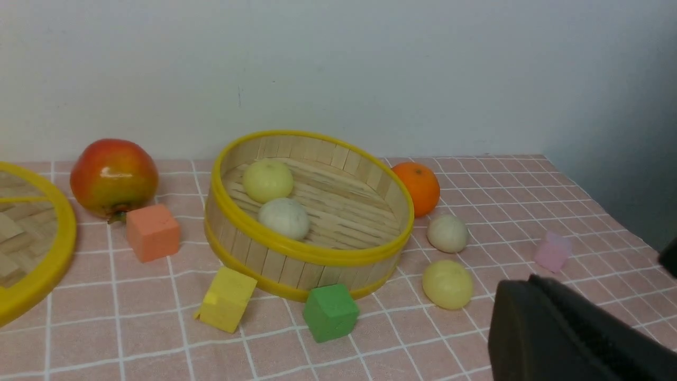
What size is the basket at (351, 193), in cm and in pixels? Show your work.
Actual size ≈ 20.3 cm
Opposite edges: (211, 179), (400, 255)
Size in the image = sqrt((400 - 211)^2 + (255 - 179)^2) = 204 px
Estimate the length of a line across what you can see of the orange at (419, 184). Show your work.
Actual size ≈ 7.1 cm
Opposite edges: (408, 162), (432, 210)
Size in the image = sqrt((432 - 408)^2 + (210 - 162)^2) = 54 px
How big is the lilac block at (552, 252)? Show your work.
Actual size ≈ 4.7 cm
Opposite edges: (543, 267), (563, 237)
Size in the image = sqrt((563 - 543)^2 + (267 - 237)^2) = 36 px
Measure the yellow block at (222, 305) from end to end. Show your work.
Actual size ≈ 4.9 cm
Opposite edges: (213, 326), (238, 272)
Size in the image = sqrt((238 - 213)^2 + (326 - 272)^2) = 60 px
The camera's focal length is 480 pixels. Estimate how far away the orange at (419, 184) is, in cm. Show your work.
Distance = focal length * actual size / size in the image = 480 * 7.1 / 54 = 63.1 cm
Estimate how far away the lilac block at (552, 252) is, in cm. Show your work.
Distance = focal length * actual size / size in the image = 480 * 4.7 / 36 = 62.7 cm
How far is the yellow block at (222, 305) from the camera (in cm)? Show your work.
Distance = focal length * actual size / size in the image = 480 * 4.9 / 60 = 39.2 cm
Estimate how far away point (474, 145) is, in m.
0.81
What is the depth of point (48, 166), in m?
0.51
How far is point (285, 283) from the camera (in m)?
0.45
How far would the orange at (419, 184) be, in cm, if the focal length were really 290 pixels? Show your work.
Distance = focal length * actual size / size in the image = 290 * 7.1 / 54 = 38.1 cm
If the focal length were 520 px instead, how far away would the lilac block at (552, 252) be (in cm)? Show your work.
Distance = focal length * actual size / size in the image = 520 * 4.7 / 36 = 67.9 cm
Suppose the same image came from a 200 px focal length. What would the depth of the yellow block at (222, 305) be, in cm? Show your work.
Distance = focal length * actual size / size in the image = 200 * 4.9 / 60 = 16.3 cm
